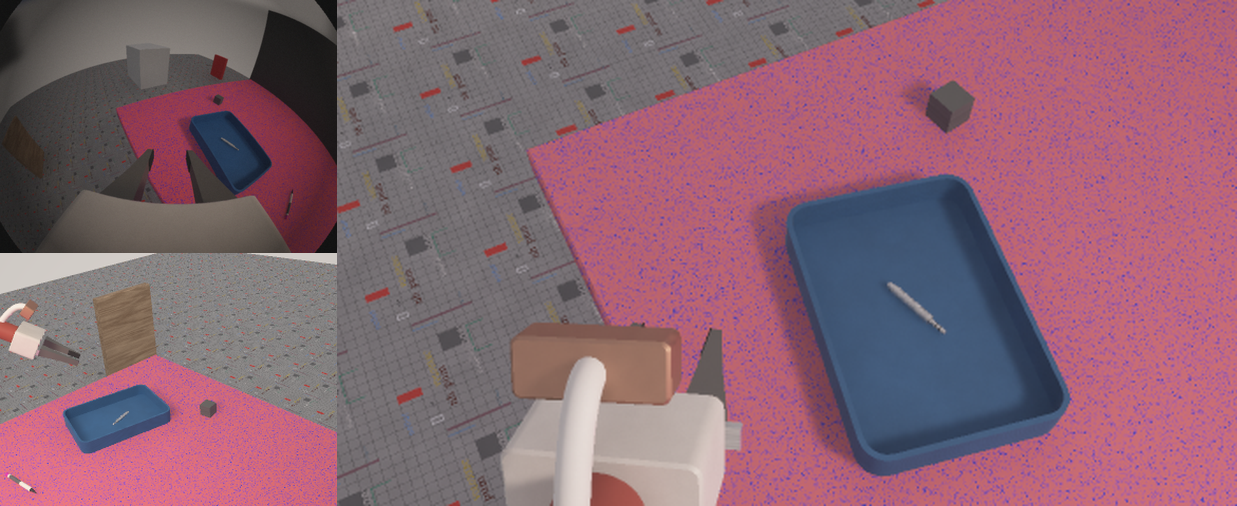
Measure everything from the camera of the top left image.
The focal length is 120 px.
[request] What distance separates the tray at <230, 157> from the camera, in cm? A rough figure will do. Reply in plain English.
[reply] The tray at <230, 157> appears at a camera distance of 24 cm.
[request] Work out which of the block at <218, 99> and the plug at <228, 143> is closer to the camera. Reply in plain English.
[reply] Of the block at <218, 99> and the plug at <228, 143>, the camera is closer to the plug.
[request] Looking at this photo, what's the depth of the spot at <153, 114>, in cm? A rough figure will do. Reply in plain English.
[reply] The spot at <153, 114> appears at a camera distance of 33 cm.
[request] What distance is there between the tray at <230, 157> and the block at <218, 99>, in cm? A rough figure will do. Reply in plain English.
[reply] The actual distance between the tray at <230, 157> and the block at <218, 99> is close to 22 cm.
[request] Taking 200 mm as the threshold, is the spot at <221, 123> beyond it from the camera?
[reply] yes
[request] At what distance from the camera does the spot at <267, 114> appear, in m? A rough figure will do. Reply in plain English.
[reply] The depth of the spot at <267, 114> is 0.39 m.
